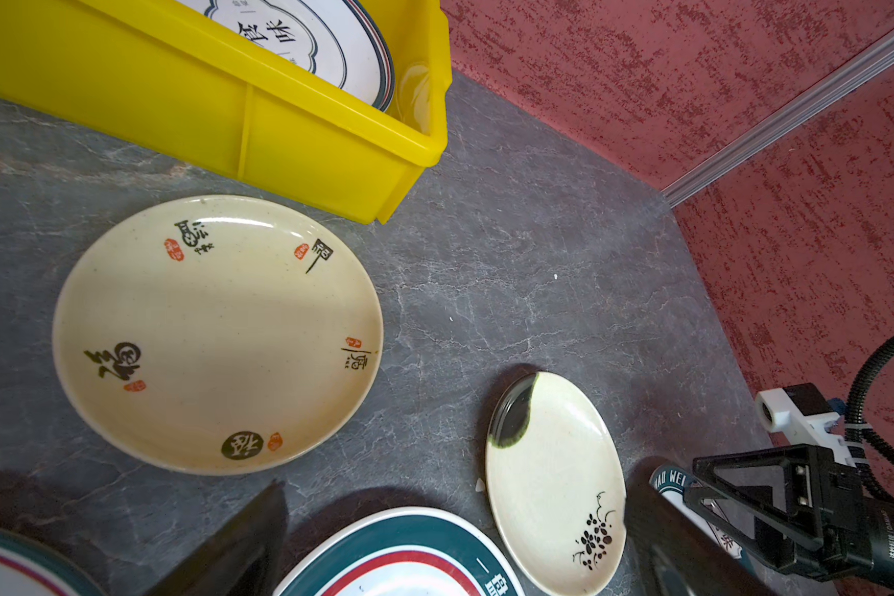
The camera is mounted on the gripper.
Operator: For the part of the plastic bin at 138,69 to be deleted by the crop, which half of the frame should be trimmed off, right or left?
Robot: left
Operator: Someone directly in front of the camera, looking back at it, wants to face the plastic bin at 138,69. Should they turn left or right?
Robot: right
